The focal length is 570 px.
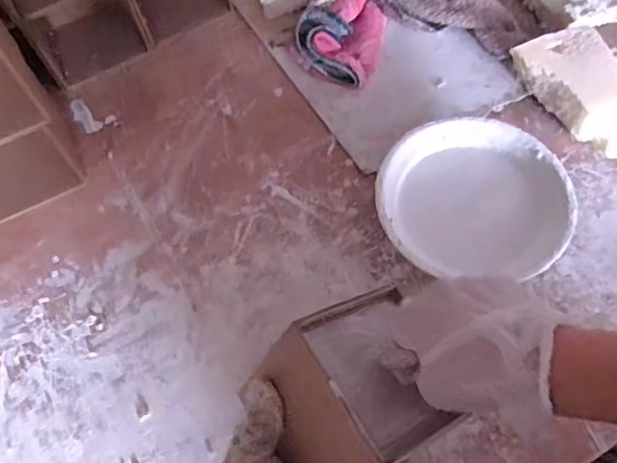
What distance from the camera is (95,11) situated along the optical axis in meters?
0.632

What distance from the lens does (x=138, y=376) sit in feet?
1.720

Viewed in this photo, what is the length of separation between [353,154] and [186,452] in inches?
13.14

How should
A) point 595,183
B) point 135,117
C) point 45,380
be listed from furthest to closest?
point 135,117 → point 595,183 → point 45,380

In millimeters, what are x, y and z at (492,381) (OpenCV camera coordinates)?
(103, 84, 321)

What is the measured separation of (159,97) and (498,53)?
1.287ft

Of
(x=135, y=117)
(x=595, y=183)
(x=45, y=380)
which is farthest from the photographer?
(x=135, y=117)

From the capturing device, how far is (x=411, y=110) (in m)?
0.638

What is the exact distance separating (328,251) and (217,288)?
0.114 m

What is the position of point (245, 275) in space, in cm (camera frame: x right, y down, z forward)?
(-6.2, 4.4, 56.5)

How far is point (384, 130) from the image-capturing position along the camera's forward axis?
2.045 feet

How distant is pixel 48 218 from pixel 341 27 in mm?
380

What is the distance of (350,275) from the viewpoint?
556 millimetres

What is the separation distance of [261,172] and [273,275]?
12.1 cm

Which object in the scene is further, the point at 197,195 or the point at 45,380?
the point at 197,195

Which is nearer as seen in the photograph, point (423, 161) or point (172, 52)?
point (423, 161)

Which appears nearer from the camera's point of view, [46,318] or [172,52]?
[46,318]

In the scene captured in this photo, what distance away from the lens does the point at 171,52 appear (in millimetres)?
677

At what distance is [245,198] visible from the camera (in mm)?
603

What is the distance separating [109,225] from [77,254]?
0.043 meters

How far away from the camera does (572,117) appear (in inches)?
23.18

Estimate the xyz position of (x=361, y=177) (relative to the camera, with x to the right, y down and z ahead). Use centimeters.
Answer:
(5.6, -5.7, 60.2)

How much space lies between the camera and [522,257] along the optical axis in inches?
23.41
